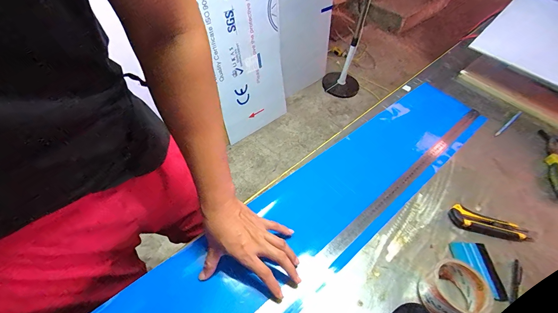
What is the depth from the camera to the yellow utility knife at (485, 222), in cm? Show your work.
Edge pixels: (449, 210), (532, 241)
Real size across the line of sight ≈ 17.5 cm
Apparent size = √((532 − 449)² + (241 − 210)²) = 89 px
Focal length ≈ 270 px
Distance = focal length × real size / apparent size = 270 × 17.5 / 89 = 53.1 cm
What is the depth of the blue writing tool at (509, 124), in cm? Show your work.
Edge pixels: (495, 136), (521, 111)
Real size across the line of sight ≈ 10.0 cm
Apparent size = √((521 − 495)² + (136 − 111)²) = 36 px
Distance = focal length × real size / apparent size = 270 × 10.0 / 36 = 75.0 cm
